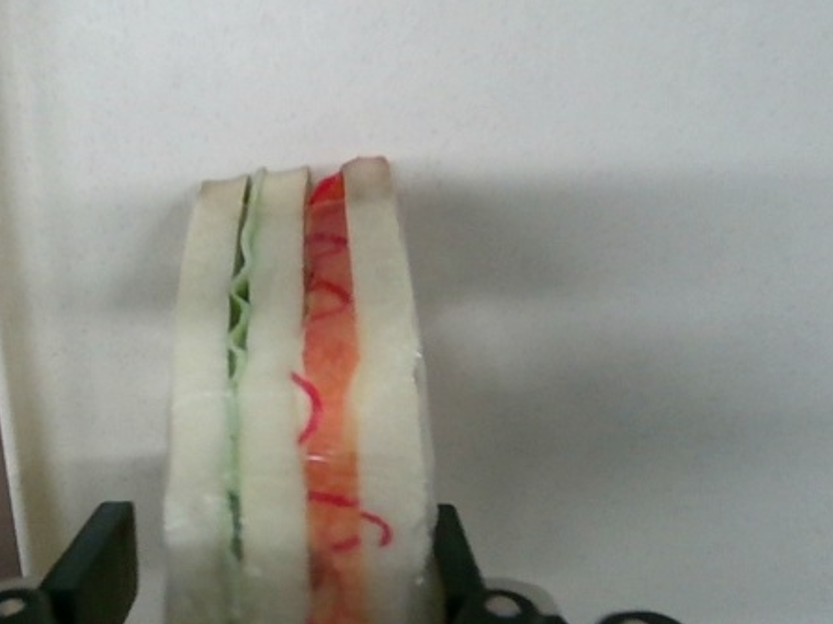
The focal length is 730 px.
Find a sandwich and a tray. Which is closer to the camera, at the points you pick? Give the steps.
Sandwich: at (297, 457), depth ≈ 12.4 cm
Tray: at (668, 123), depth ≈ 17.9 cm
Comparison: 12.4 < 17.9
Answer: sandwich
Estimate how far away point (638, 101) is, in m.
0.178
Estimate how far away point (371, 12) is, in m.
0.171
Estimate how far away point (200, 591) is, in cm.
11.5
